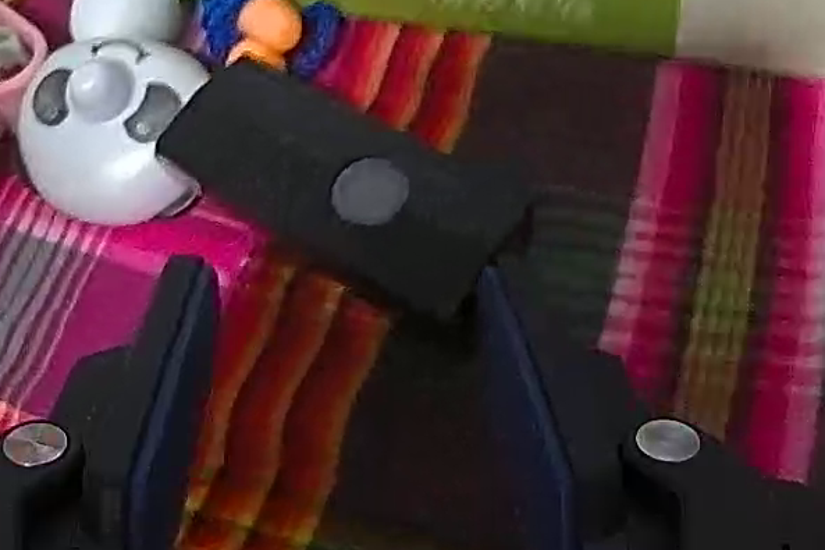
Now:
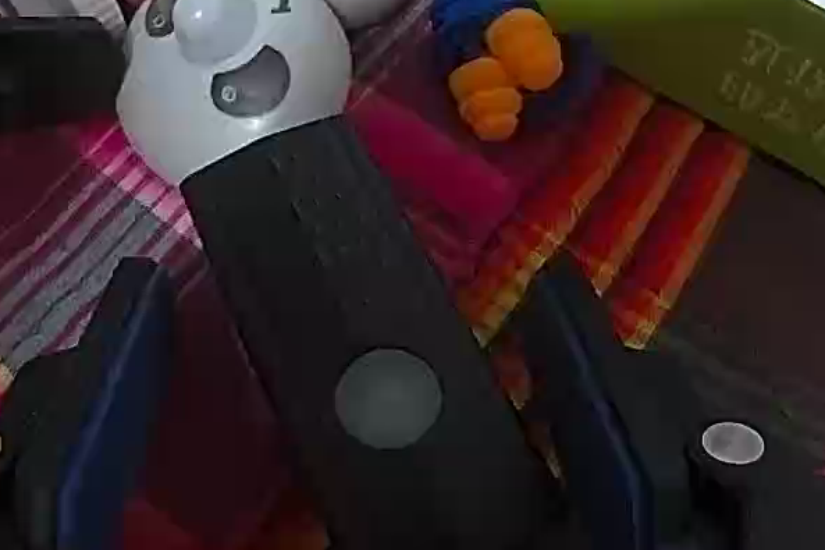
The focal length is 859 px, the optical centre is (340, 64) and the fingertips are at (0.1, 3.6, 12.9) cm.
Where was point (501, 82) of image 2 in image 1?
[263, 54]
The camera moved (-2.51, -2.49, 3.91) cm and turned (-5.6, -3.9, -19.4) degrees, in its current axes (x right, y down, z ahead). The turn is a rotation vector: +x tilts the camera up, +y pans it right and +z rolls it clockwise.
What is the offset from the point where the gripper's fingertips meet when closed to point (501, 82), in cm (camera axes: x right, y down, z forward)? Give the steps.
Match in image 1: (263, 54)
Lens distortion: small
With the camera's turn undone = (263, 54) rotated by (5.6, 3.9, 19.4) degrees = (342, -44)
Shift in x = 342 - 501 = -159 px
Pixels from centre = 342 - 340 = 2 px
Depth = (focal length * move right - pixels from centre * move ahead) / shift = (859 * (-2.51) - 2 * 3.91) / (-159) = (-2156.09 - 7.82) / (-159) = -2163.91 / (-159) = 13.6 cm
Right of the camera = (x - centre x) * depth / focal length = (501 - 340) * 13.6 / 859 = 2.5 cm
Down from the camera = (y - centre y) * depth / focal length = (82 - 64) * 13.6 / 859 = 0.3 cm
Offset = (right, down, depth) - fingertips = (2.5, 0.3, 13.6) - (0.1, 3.6, 12.9) = (2.4, -3.3, 0.7) cm
Between the fingers? no
